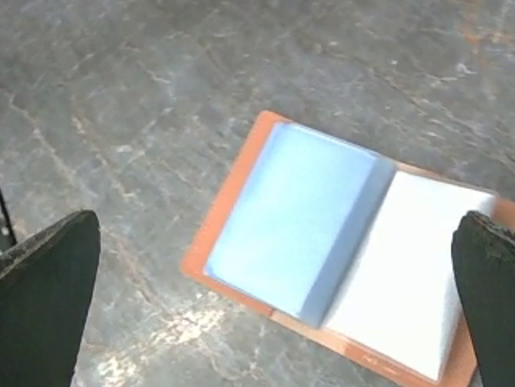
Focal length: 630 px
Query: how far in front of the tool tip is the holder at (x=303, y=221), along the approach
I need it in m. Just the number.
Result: 0.102
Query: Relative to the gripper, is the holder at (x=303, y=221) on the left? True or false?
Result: False
